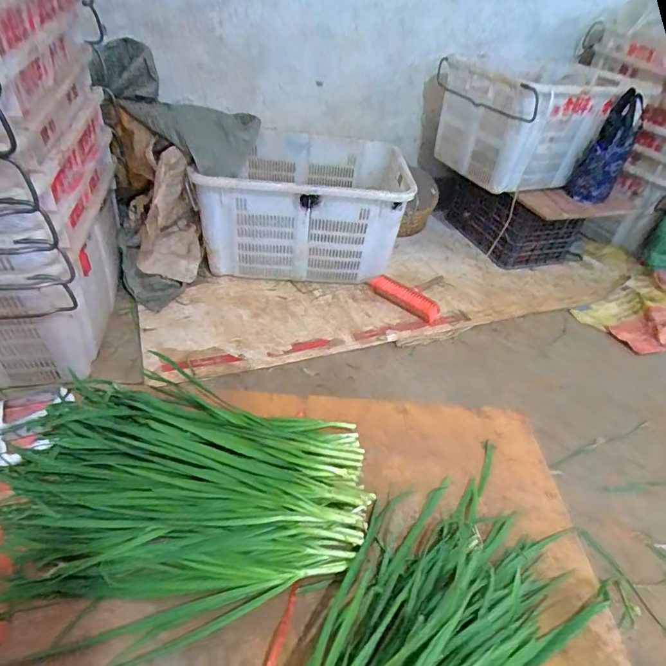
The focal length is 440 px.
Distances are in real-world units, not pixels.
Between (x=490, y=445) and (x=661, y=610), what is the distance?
550 millimetres

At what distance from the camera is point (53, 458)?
0.524 meters

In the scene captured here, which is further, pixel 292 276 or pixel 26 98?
pixel 292 276

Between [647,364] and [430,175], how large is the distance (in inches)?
44.36

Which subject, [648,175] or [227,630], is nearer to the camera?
[227,630]

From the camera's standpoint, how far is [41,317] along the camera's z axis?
897mm

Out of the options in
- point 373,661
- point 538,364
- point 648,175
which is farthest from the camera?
point 648,175

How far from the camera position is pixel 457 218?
78.68 inches

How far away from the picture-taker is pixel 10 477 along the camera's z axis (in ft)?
1.651

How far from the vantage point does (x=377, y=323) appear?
54.00 inches

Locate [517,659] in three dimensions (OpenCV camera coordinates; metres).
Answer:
(0.185, 0.327, 0.436)

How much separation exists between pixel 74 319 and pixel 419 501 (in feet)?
2.722

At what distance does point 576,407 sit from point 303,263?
918 millimetres

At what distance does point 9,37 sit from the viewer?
0.776 metres

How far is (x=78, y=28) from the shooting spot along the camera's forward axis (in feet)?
3.376

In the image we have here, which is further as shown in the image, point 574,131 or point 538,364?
point 574,131

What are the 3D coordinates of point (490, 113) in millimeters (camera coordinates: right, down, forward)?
(572, -796, 1580)

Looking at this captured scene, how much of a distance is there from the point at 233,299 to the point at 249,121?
0.656 metres

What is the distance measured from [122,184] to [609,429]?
1535 millimetres

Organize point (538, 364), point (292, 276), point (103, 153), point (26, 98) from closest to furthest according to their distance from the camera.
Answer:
point (26, 98), point (103, 153), point (538, 364), point (292, 276)

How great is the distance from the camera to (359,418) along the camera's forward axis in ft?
2.151

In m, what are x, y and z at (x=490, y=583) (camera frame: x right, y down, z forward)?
(0.172, 0.273, 0.476)

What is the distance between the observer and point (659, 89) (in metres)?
1.690
